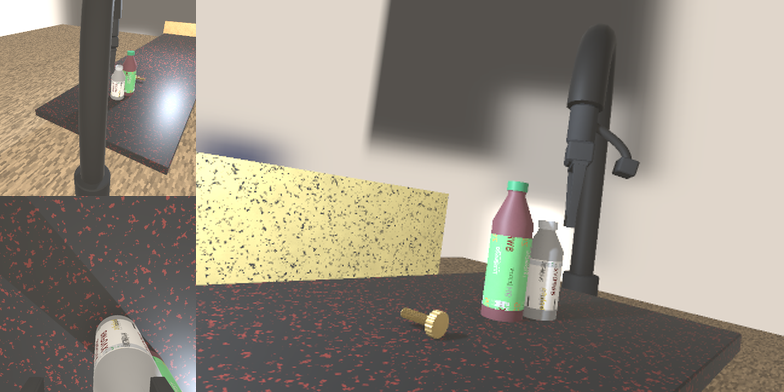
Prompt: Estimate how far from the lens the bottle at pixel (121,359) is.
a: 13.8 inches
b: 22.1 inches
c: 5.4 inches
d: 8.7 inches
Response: c: 5.4 inches

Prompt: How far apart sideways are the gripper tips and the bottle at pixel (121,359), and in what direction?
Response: right: 0.7 inches

